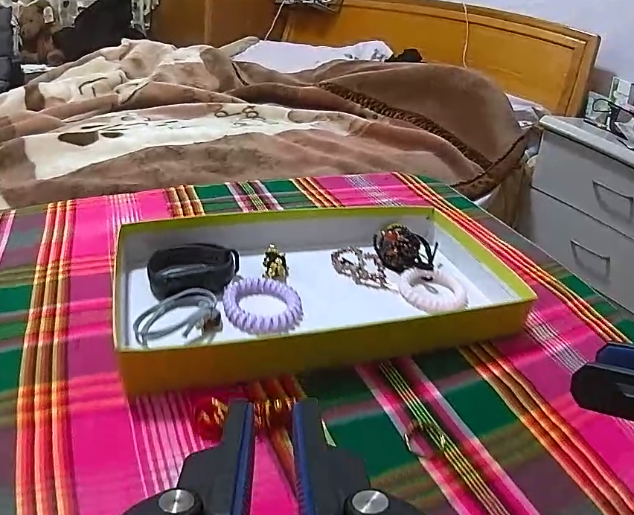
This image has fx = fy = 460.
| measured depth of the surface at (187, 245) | 34.0 centimeters |
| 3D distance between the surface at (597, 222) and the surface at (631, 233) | 8.4 centimeters |
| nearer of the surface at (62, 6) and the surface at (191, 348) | The surface at (191, 348) |
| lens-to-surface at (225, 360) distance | 23.3 centimeters |
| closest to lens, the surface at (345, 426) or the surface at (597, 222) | The surface at (345, 426) |
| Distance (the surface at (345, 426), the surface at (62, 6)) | 272.8 centimeters |
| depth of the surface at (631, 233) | 80.3 centimeters |
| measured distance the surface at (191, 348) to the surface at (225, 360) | 2.1 centimeters |
